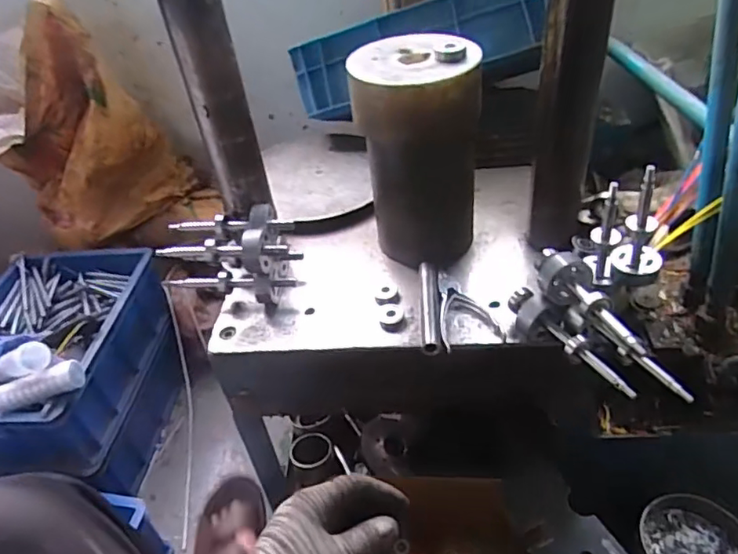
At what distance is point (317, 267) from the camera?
2.523ft

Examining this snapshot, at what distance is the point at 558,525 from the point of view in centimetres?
70.8

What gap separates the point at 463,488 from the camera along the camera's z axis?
0.903 metres

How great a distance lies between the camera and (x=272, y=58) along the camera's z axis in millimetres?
1273

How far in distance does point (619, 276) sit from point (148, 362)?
861 mm

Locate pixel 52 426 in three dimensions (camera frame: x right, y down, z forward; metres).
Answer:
(-0.474, 0.223, 0.843)

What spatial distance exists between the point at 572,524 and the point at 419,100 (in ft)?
1.789

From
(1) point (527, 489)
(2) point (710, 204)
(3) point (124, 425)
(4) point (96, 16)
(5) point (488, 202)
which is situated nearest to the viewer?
(2) point (710, 204)

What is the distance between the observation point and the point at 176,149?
4.370 ft

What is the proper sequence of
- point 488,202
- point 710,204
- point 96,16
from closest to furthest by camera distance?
1. point 710,204
2. point 488,202
3. point 96,16

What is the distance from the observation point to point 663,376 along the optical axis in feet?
1.759

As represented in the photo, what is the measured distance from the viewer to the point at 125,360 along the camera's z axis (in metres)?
1.026

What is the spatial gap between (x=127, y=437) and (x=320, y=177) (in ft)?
1.909

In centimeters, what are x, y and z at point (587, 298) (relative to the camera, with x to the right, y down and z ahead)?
(21.1, 2.1, 54.6)

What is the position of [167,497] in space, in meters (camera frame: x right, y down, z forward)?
(-0.368, 0.402, 1.031)

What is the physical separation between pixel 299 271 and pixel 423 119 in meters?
0.276

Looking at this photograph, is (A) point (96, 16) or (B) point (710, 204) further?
(A) point (96, 16)

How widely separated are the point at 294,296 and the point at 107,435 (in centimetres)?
48.0

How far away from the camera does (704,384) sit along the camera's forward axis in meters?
0.697

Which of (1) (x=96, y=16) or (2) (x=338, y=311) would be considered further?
(1) (x=96, y=16)

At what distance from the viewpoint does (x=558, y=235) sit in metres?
0.734

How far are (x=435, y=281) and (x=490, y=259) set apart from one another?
0.098 metres

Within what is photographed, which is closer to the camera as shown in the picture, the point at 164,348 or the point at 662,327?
the point at 662,327
